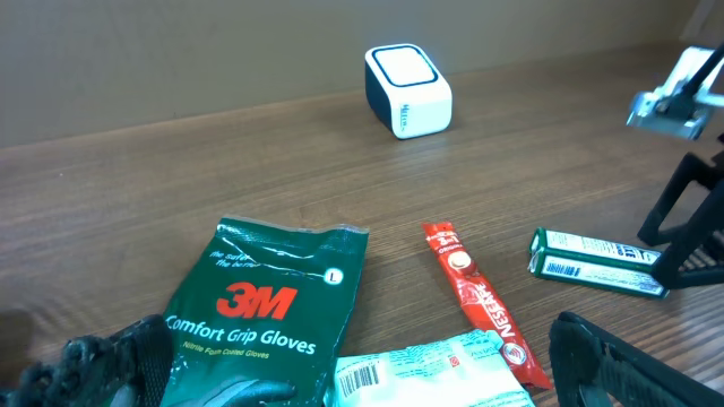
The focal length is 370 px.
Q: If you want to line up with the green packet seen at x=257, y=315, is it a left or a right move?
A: left
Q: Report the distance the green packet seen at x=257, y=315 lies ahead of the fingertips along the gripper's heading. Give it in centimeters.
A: 12.2
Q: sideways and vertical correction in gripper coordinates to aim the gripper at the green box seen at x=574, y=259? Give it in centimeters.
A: 16.3 right / 9.0 down
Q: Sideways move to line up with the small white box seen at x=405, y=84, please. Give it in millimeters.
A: 53 right
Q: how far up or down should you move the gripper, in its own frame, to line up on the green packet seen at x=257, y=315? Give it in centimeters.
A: 10.8 down
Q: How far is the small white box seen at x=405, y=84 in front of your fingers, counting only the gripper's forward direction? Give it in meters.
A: 0.417
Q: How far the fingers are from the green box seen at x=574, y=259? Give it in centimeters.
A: 24.8
